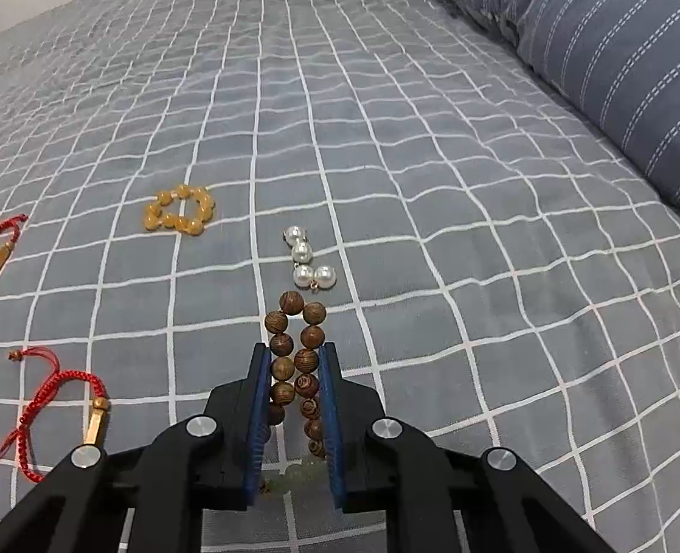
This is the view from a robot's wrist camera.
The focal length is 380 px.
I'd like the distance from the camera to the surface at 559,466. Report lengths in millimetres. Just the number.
146
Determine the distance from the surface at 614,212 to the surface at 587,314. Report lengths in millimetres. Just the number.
103
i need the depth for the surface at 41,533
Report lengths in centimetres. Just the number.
4
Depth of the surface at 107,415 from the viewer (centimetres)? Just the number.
15
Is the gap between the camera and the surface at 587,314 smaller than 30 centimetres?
Yes.
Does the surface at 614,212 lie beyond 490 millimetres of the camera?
No.
